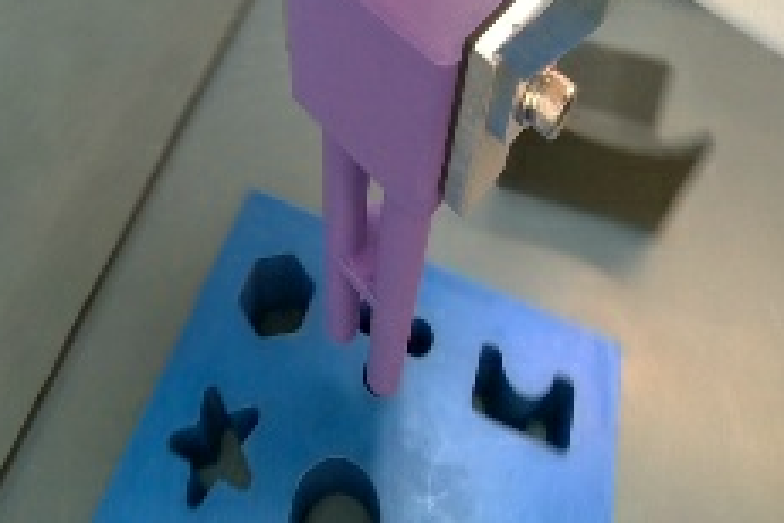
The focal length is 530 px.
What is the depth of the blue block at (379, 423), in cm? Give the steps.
Physical size ~ 23.5 cm
Opposite edges: (146, 413), (614, 434)
Size in pixels = sqrt((614 - 146)**2 + (434 - 413)**2) = 468 px
Distance = focal length * physical size / size in pixels = 530 * 23.5 / 468 = 26.6 cm
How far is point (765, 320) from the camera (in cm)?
34.8
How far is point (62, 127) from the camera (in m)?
0.34
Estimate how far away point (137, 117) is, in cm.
38.5
